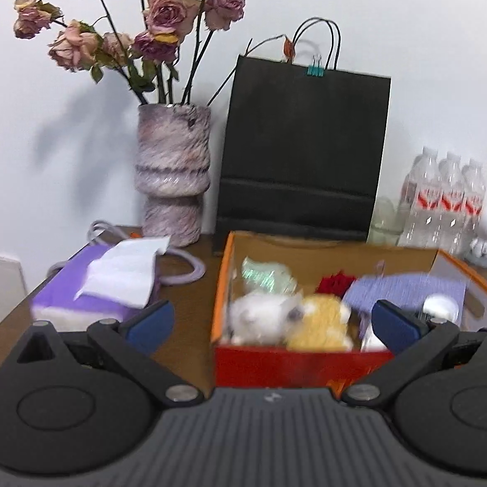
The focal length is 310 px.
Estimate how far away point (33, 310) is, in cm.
21.2
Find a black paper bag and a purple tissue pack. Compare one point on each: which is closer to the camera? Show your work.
Black paper bag: pixel (301, 156), depth ≈ 47.7 cm
Purple tissue pack: pixel (55, 304), depth ≈ 21.8 cm
Compare the depths: 21.8 < 47.7
Closer: purple tissue pack
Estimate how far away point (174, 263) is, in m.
0.462
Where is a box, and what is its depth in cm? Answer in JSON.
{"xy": [311, 259], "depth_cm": 43.1}
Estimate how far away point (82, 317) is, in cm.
21.9
